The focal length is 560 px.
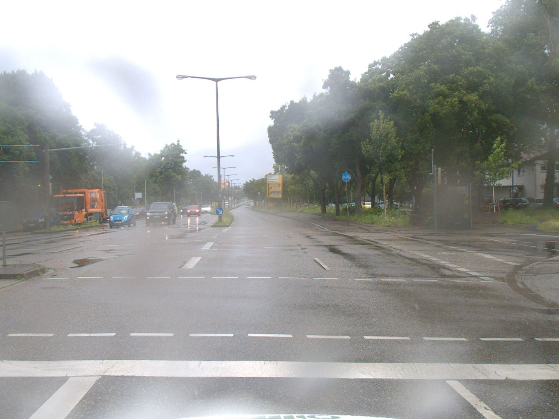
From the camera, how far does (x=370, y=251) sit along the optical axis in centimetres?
1738

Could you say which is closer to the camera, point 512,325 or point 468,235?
point 512,325

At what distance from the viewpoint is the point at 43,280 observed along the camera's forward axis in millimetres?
11301

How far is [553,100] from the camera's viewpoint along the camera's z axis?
45221 millimetres

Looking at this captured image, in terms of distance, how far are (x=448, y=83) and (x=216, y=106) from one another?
1748cm

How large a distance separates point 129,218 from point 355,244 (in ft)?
90.9

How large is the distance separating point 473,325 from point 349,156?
4246cm

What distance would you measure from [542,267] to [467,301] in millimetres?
5246

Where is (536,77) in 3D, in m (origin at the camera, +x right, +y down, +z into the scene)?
(20.15, -9.86, 44.61)

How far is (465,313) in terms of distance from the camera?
8.43 meters

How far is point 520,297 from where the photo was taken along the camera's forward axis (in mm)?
9805

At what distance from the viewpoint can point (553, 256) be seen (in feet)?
52.6

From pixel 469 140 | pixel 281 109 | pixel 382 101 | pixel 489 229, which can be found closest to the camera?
pixel 489 229

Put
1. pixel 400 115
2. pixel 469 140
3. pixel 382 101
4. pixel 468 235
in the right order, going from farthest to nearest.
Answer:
pixel 469 140 > pixel 382 101 > pixel 400 115 > pixel 468 235

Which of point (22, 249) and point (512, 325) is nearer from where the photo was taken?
point (512, 325)

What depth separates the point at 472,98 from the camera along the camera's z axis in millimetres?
39689

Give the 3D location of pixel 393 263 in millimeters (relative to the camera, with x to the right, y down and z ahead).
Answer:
(2945, 1320, 14660)

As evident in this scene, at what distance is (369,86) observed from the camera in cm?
4387

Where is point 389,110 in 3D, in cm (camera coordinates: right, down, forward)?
(873, -748, 4502)

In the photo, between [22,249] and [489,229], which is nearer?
[22,249]

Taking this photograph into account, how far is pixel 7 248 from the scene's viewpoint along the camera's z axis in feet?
41.7

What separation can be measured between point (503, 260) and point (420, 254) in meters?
2.35

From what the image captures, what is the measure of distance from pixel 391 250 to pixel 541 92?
1177 inches
